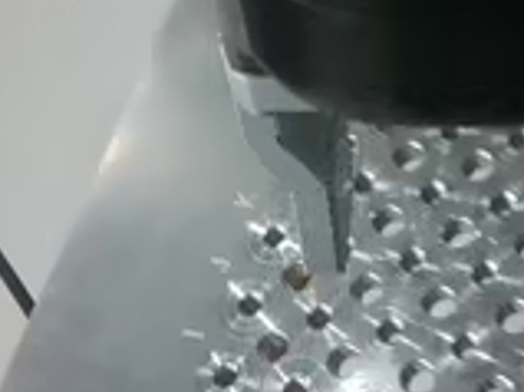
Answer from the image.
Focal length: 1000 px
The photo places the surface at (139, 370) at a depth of 27.6 centimetres.
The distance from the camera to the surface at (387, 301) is 25.8 centimetres.
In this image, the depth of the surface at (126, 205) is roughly 29.9 centimetres.
